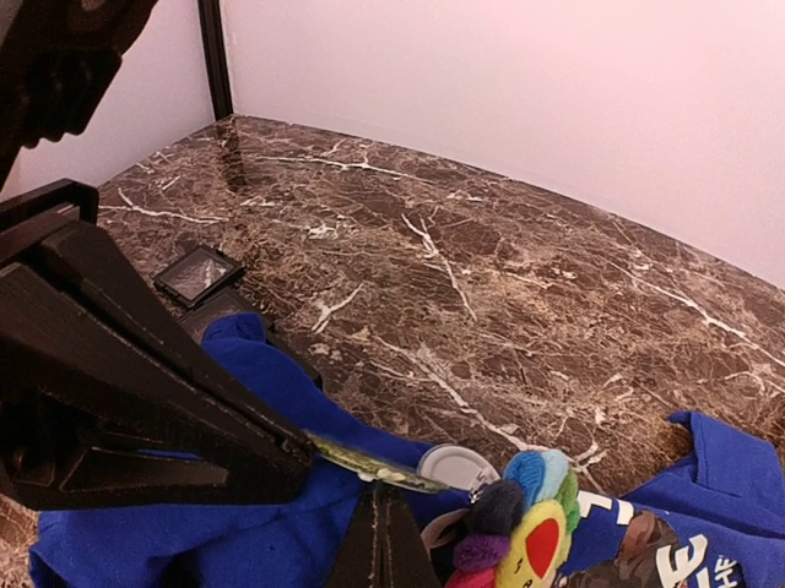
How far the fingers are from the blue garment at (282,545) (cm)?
roughly 2.8 cm

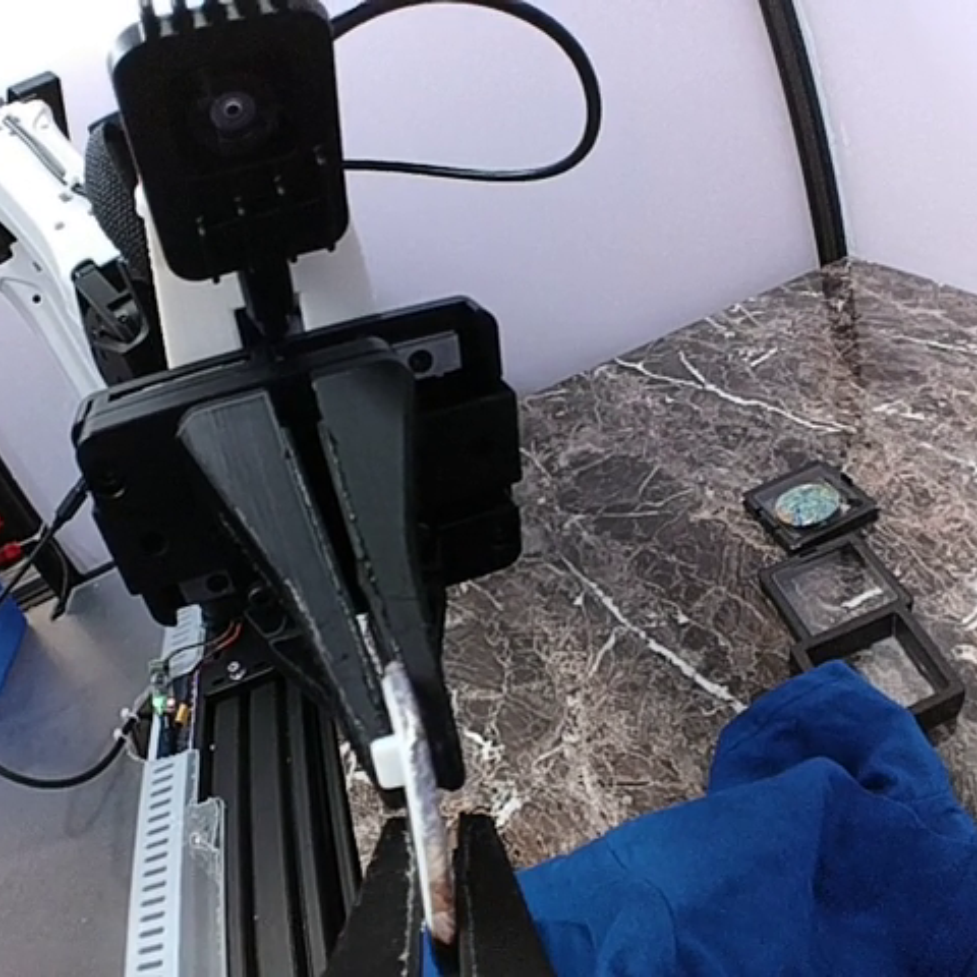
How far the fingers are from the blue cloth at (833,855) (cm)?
roughly 20.4 cm

